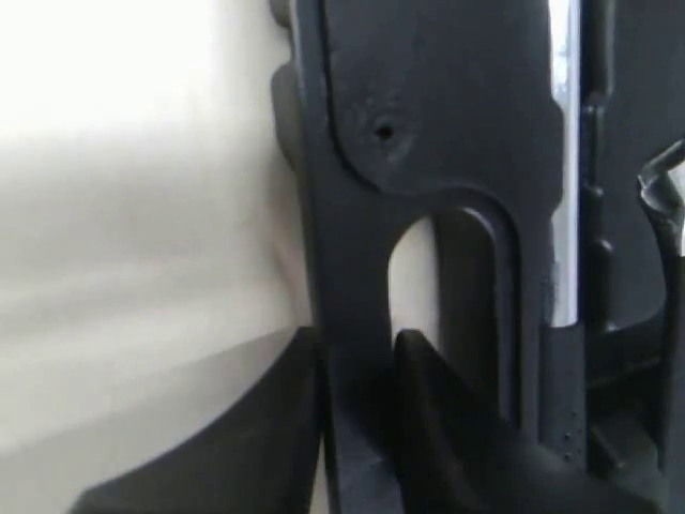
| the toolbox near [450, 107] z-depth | 3.9 inches |
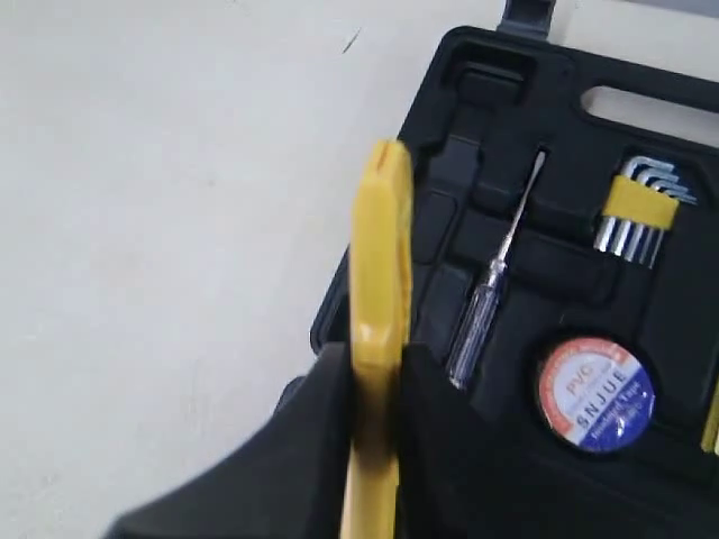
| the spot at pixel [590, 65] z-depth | 12.4 inches |
